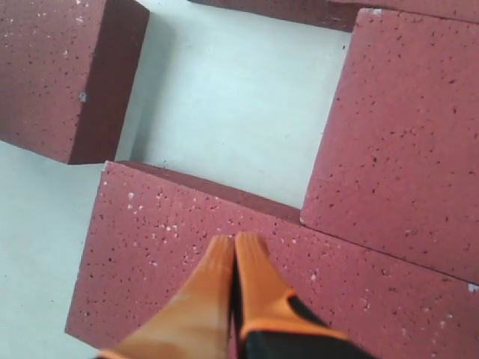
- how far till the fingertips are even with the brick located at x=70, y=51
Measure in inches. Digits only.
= 6.0
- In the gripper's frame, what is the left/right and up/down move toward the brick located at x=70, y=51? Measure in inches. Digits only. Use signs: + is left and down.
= [+4.2, -2.2]
